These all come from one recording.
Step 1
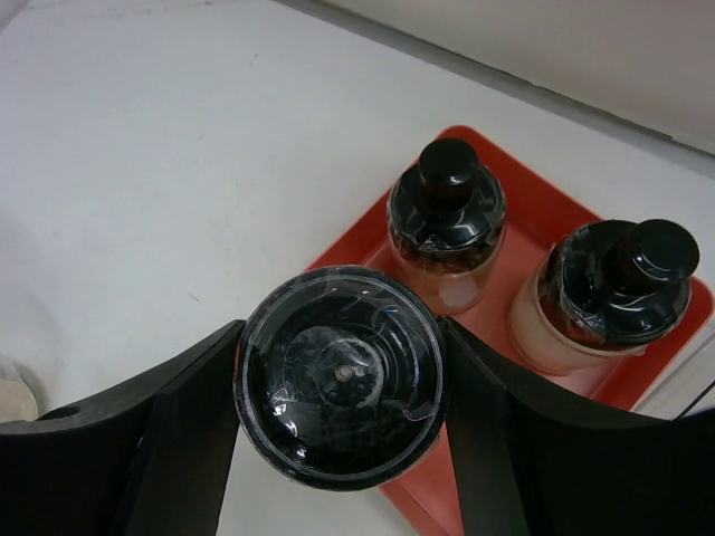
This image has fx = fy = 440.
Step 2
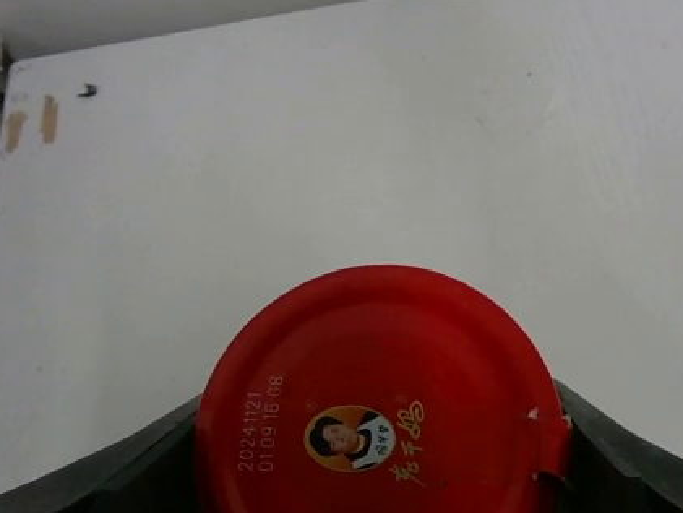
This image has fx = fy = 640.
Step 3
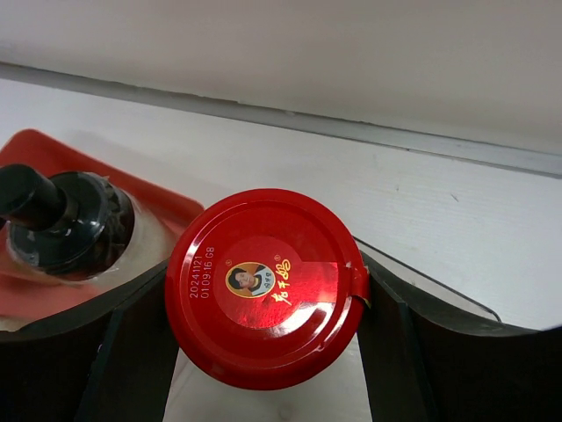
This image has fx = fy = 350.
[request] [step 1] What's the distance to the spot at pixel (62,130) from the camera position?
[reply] The image puts the spot at pixel (62,130) at a depth of 16.3 inches.
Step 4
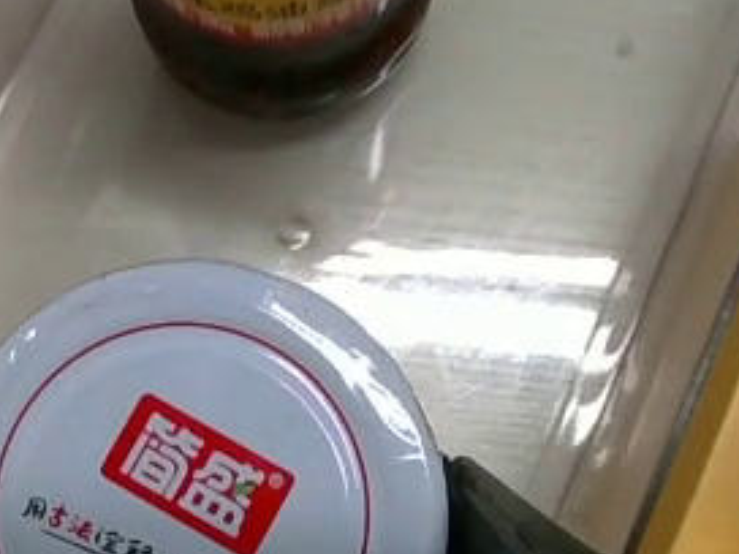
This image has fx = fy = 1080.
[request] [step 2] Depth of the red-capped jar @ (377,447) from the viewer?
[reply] Seen from the camera, the red-capped jar @ (377,447) lies at a depth of 4.2 inches.
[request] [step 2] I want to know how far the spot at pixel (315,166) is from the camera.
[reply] The spot at pixel (315,166) has a depth from the camera of 12.0 inches.
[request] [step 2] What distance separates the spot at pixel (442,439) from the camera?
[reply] The distance between the lens and the spot at pixel (442,439) is 4.1 inches.
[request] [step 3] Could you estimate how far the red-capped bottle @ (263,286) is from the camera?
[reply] The camera depth at the red-capped bottle @ (263,286) is 4.1 inches.
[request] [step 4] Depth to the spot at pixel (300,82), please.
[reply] The range from the camera to the spot at pixel (300,82) is 8.8 inches.
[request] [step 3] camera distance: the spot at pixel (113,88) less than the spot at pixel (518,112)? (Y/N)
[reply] N
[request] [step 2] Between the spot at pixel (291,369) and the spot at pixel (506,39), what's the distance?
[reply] The estimated distance from the spot at pixel (506,39) to the spot at pixel (291,369) is 10.1 inches.
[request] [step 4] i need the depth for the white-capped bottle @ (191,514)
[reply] Seen from the camera, the white-capped bottle @ (191,514) lies at a depth of 4.8 inches.
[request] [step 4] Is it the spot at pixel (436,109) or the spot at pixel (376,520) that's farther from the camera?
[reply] Looking at the spot at pixel (436,109) and the spot at pixel (376,520), the one further back is the spot at pixel (436,109).
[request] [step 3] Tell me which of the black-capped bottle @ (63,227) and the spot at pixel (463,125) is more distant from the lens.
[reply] In terms of distance to the camera, between the black-capped bottle @ (63,227) and the spot at pixel (463,125) the larger belongs to the spot at pixel (463,125).
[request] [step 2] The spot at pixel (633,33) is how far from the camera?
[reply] The camera depth at the spot at pixel (633,33) is 11.9 inches.
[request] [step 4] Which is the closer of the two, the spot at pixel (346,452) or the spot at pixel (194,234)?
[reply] In the comparison between the spot at pixel (346,452) and the spot at pixel (194,234), the closer to the camera is the spot at pixel (346,452).
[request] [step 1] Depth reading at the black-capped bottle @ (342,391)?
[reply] The z-distance from the camera to the black-capped bottle @ (342,391) is 4.8 inches.
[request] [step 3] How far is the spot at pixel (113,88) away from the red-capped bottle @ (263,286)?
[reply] Measured point to point, the spot at pixel (113,88) and the red-capped bottle @ (263,286) are 14.1 inches apart.
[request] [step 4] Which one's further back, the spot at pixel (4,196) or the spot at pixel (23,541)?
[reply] Of the spot at pixel (4,196) and the spot at pixel (23,541), the camera is farther from the spot at pixel (4,196).
